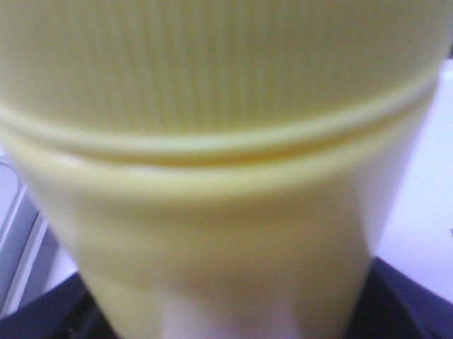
Question: What translation, sideways and vertical only, points the jaws at the cup at pixel (211, 150)? Round it. Spell it out.
Answer: left: zero centimetres, up: six centimetres

Question: Along the viewing direction, how far away is the cup at pixel (211, 150)? Round it. Spell it out.
Answer: five centimetres

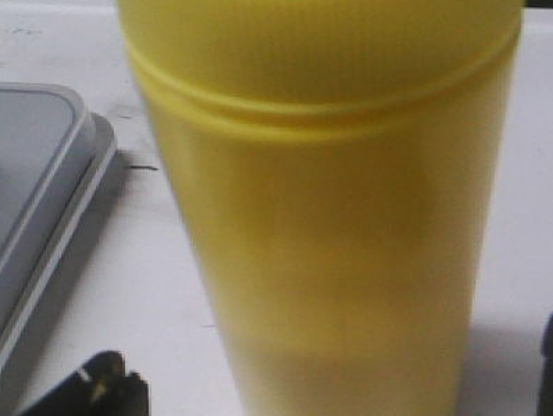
Question: What translation, sideways and vertical only, points the jaws at the scale at pixel (6, 162)? Round it. Spell it out.
Answer: left: twelve centimetres, up: zero centimetres

Question: Along the viewing direction, how far away is the scale at pixel (6, 162)? Round it. Spell it out.
Answer: twenty-four centimetres

